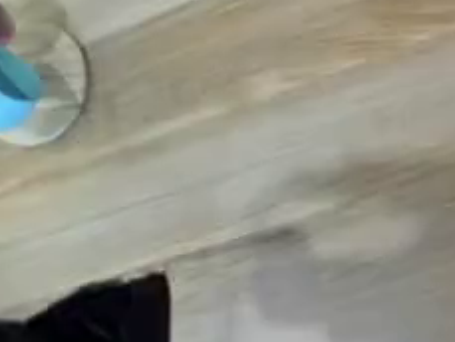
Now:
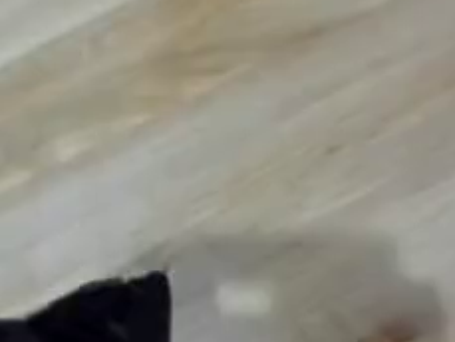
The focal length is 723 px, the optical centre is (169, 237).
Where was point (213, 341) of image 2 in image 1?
[392, 311]
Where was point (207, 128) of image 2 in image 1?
[423, 81]
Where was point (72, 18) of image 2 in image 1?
out of view
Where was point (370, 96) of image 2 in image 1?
out of view
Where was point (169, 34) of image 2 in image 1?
out of view
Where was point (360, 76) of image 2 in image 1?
out of view
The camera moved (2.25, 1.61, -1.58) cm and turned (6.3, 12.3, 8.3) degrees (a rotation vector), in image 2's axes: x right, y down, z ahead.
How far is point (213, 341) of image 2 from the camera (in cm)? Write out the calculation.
In image 1: (392, 311)
Lens distortion: small
Without the rotation = (392, 311) rotated by (-6.3, -12.3, -8.3) degrees = (246, 366)
Disparity in x = 246 - 213 = 33 px
Pixels from centre = 246 - 169 = 77 px
Depth = (focal length × move right - pixels from centre × move ahead) / disparity = (723 × 2.25 - 77 × (-1.58)) / 33 = (1626.75 - (-121.66)) / 33 = 1748.41 / 33 = 53.0 cm
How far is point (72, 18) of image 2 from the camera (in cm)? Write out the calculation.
In image 1: out of view, so can't triangulate
Depth by eye ≈ 56.6 cm
